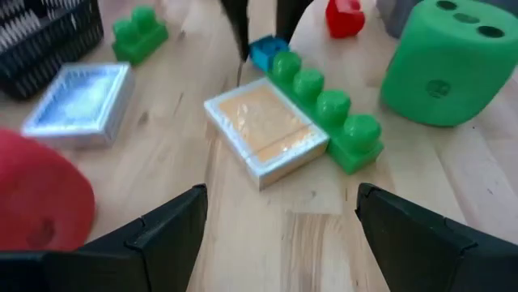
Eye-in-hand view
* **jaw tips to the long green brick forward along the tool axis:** 10.5 centimetres
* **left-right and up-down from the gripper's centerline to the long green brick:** 3.9 centimetres to the right, 1.5 centimetres up
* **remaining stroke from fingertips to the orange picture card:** 10.4 centimetres
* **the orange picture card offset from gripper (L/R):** 0.8 centimetres to the left
